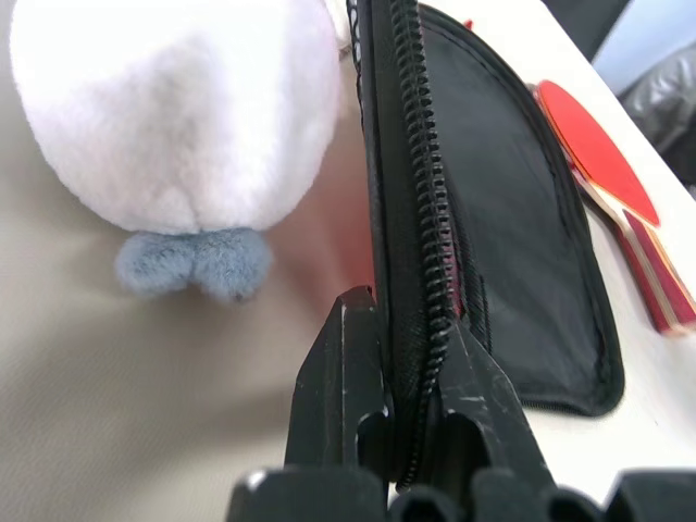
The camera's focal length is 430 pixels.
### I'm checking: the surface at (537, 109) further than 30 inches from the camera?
No.

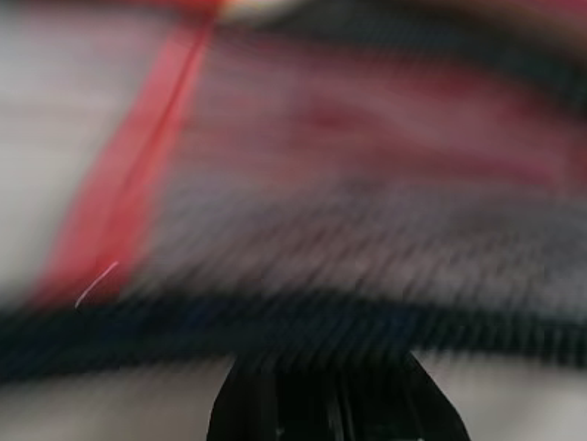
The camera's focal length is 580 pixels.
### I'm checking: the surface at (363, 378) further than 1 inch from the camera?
Yes.

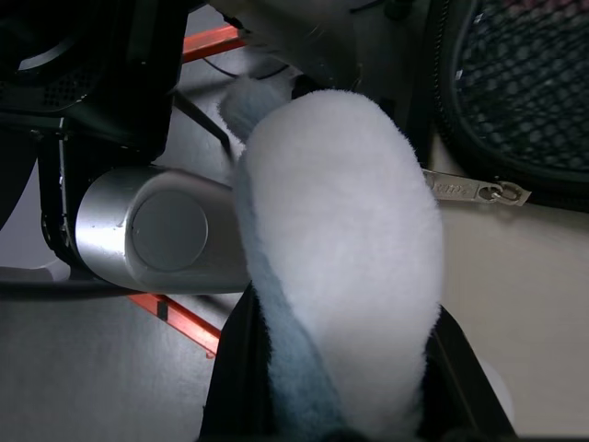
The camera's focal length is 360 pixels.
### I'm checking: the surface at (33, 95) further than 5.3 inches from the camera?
Yes.

